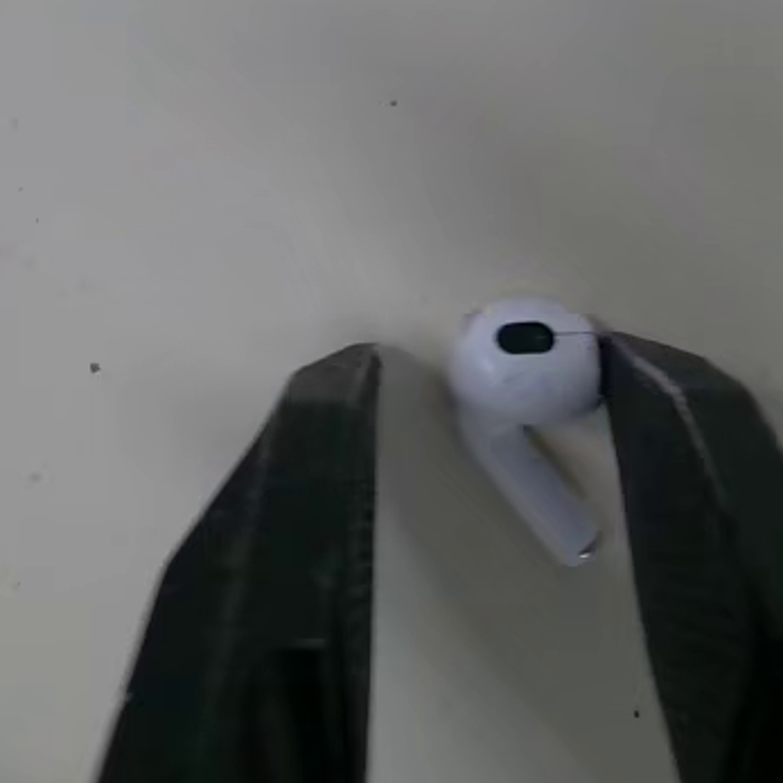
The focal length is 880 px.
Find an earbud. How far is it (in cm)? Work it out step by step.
Location: (529, 355)
Edge pixels: (524, 298), (524, 520)
Span in pixels = 520 − 298 = 222 px
Physical span ≈ 2.5 cm
Depth = focal length × physical span ÷ span in pixels = 880 × 2.5 ÷ 222 = 9.9 cm
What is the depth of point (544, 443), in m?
0.10
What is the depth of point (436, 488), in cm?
10.4
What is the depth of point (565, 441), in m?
0.10
